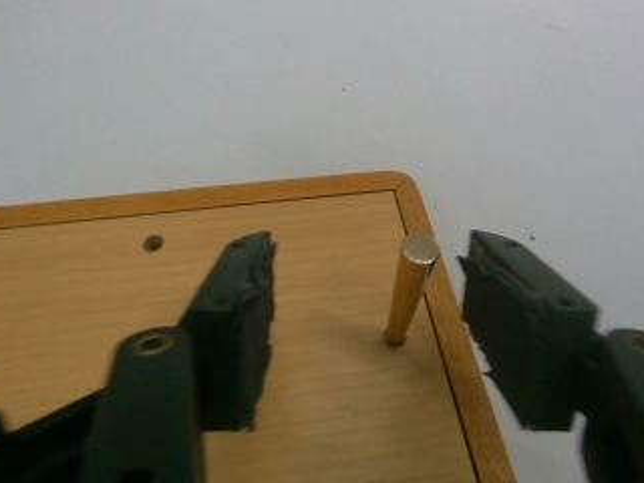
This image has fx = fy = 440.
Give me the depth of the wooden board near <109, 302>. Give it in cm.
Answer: I'd estimate 13.1 cm.
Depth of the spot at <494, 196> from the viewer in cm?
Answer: It's about 17.2 cm away.
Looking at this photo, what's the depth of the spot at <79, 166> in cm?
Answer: Roughly 18.1 cm.
